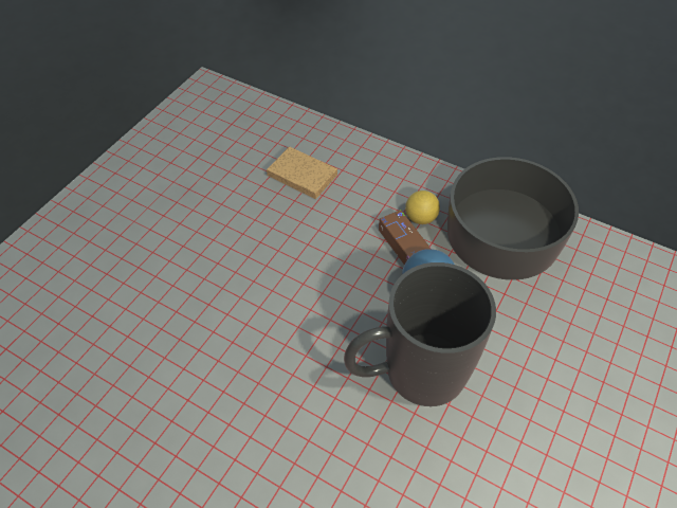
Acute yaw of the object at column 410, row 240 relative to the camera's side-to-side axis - 62 degrees
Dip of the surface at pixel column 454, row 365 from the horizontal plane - 89 degrees
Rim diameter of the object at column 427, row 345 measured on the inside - 8 cm
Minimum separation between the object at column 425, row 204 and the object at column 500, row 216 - 1 cm
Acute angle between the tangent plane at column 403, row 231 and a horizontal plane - 0 degrees
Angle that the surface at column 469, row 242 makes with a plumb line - 3 degrees
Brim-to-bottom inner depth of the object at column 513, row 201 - 5 cm
